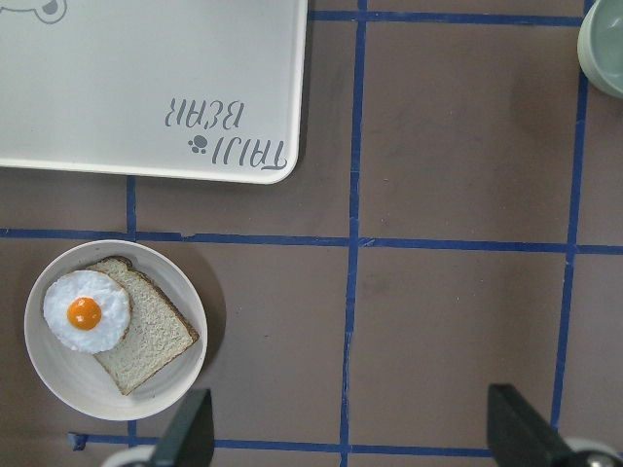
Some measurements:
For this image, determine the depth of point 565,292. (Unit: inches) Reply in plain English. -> The estimated depth of point 565,292 from the camera is 19.6 inches.
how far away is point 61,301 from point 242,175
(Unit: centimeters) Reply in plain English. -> The real-world distance between point 242,175 and point 61,301 is approximately 23.5 centimeters.
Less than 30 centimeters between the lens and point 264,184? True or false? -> false
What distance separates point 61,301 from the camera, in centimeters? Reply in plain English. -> The camera is separated from point 61,301 by 48.0 centimeters.
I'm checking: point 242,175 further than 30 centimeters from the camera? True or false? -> true
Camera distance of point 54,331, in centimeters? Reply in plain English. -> The distance from the camera to point 54,331 is 48.6 centimeters.
